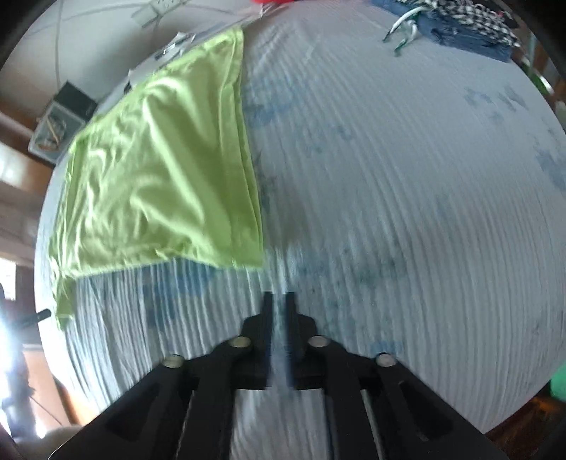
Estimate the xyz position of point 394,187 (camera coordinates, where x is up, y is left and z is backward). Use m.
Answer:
(0.039, -0.086, -0.142)

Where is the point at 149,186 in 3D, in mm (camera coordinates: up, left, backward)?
(61, 146, -210)

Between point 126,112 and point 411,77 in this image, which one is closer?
point 411,77

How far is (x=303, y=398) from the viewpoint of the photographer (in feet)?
0.426

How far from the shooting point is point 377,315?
0.426ft

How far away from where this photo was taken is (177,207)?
18.8 cm

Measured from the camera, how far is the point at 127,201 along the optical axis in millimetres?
220

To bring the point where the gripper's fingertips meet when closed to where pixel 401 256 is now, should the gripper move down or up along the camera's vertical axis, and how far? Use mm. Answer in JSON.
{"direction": "up", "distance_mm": 25}

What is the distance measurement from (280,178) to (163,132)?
183 millimetres

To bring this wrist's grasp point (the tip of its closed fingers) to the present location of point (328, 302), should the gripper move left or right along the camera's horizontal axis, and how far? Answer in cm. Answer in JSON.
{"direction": "right", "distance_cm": 3.3}

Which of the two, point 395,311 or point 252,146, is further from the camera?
point 252,146

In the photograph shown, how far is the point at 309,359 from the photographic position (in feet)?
0.243

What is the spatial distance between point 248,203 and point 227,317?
90 millimetres

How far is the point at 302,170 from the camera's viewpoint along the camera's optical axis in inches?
6.51

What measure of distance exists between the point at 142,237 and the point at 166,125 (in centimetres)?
15.2

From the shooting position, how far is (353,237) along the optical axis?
145mm

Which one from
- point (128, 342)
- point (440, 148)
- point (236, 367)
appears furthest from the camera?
point (128, 342)

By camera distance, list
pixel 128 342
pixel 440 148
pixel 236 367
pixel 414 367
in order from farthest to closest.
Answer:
pixel 128 342, pixel 440 148, pixel 414 367, pixel 236 367

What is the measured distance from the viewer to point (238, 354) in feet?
0.234

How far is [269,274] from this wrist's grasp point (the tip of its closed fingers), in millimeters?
31

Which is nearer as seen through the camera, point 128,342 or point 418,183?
point 418,183

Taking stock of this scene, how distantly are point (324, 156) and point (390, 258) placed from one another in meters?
0.093

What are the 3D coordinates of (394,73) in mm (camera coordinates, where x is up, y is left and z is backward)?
(183, -126, -160)

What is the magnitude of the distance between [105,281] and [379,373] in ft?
0.994

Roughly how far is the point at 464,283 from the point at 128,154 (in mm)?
413

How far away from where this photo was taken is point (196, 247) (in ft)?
0.568

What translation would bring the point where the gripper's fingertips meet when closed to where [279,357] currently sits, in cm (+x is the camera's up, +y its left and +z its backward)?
(-4.9, 0.1, -1.2)
